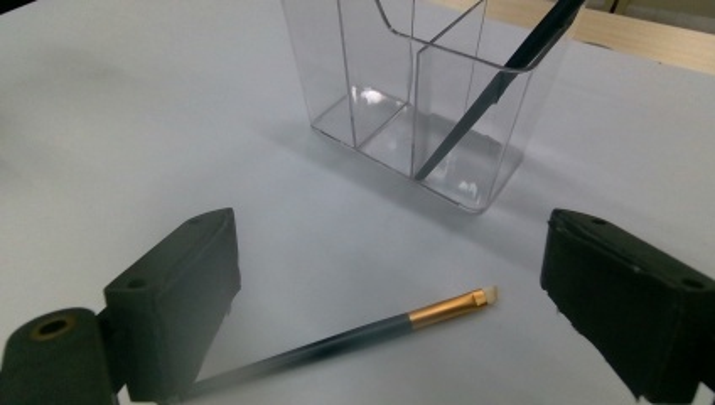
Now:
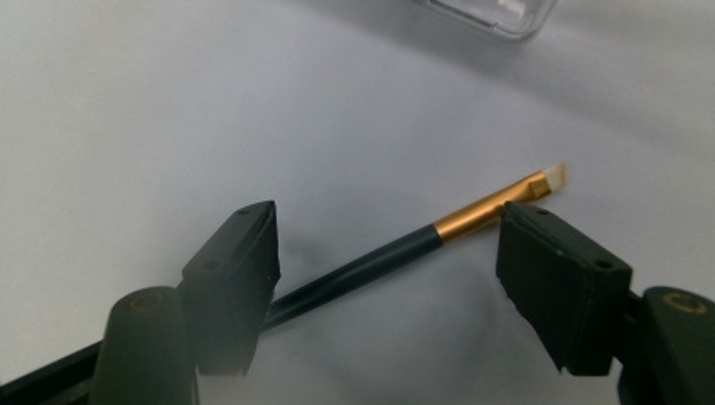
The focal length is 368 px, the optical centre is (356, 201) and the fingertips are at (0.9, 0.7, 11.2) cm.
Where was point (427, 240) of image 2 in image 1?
[398, 324]
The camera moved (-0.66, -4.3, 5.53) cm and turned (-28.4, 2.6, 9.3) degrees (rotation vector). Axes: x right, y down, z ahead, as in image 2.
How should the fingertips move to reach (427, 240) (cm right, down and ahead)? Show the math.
Match in image 1: (398, 324)
Lens distortion: small
With the camera's turn undone = (398, 324) rotated by (28.4, -2.6, -9.3) degrees = (384, 131)
Disparity in y = 131 - 240 = -109 px
Pixels from centre = 131 - 201 = -70 px
Depth = (focal length × move down - pixels from centre × move ahead) / disparity = (368 × (-4.3) - (-70) × 5.53) / (-109) = (-1582.4 - (-387.1)) / (-109) = -1195.3 / (-109) = 11.0 cm
Right of the camera = (x - centre x) × depth / focal length = (427 - 356) × 11.0 / 368 = 2.1 cm
Down from the camera = (y - centre y) × depth / focal length = (240 - 201) × 11.0 / 368 = 1.2 cm
From the fingertips = (right, down, depth) - fingertips = (2.1, 1.2, 11.0) - (0.9, 0.7, 11.2) = (1.2, 0.5, -0.2) cm
Between the fingers? yes
